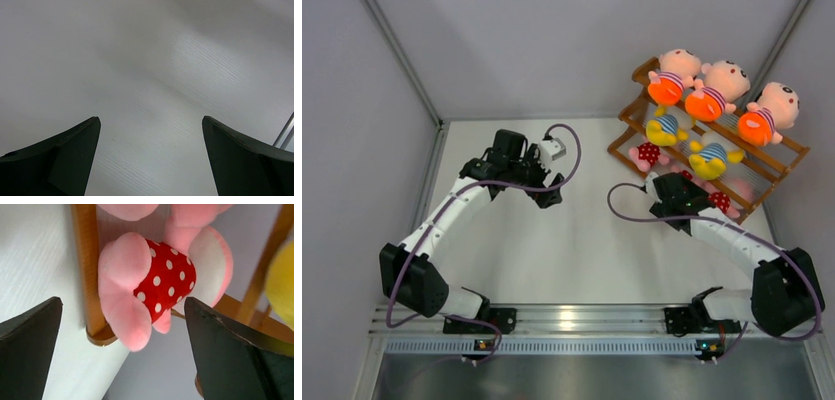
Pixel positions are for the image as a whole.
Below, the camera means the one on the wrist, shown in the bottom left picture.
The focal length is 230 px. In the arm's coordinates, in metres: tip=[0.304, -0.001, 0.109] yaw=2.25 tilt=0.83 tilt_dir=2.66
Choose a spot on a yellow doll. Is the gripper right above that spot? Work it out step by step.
Yellow doll: pixel (291, 297)
Spot straight below the gripper: (47, 250)
Offset right in the image ≈ 0.040 m
Offset up in the image ≈ 0.026 m, after correcting for the viewing angle (in raw pixels, the point is below the landing spot)
Image right, in the arm's axes = (cos(yaw), sin(yaw)) = (cos(2.25), sin(2.25)) = (-0.628, 0.778)
Image up, in the arm's axes = (-sin(yaw), cos(yaw)) = (-0.778, -0.628)
Move = offset right × image right + offset up × image up = 0.040 × (-0.628, 0.778) + 0.026 × (-0.778, -0.628) = (-0.045, 0.015) m
Goal = tip + move = (0.304, -0.001) + (-0.045, 0.015) = (0.259, 0.014) m
Distance to move = √((-0.045)² + 0.015²) = 0.047 m
Lined up (within 0.02 m)? 0.047 ≥ 0.02, so no
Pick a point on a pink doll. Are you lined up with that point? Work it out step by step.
Pink doll: pixel (152, 286)
Spot straight below the gripper: (47, 250)
Offset right in the image ≈ 0.052 m
Offset up in the image ≈ -0.024 m
Image right, in the arm's axes = (cos(yaw), sin(yaw)) = (cos(2.25), sin(2.25)) = (-0.628, 0.778)
Image up, in the arm's axes = (-sin(yaw), cos(yaw)) = (-0.778, -0.628)
Move = offset right × image right + offset up × image up = 0.052 × (-0.628, 0.778) + (-0.024) × (-0.778, -0.628) = (-0.014, 0.056) m
Goal = tip + move = (0.304, -0.001) + (-0.014, 0.056) = (0.290, 0.055) m
Distance to move = √((-0.014)² + 0.056²) = 0.058 m
Lined up (within 0.02 m)? 0.058 ≥ 0.02, so no
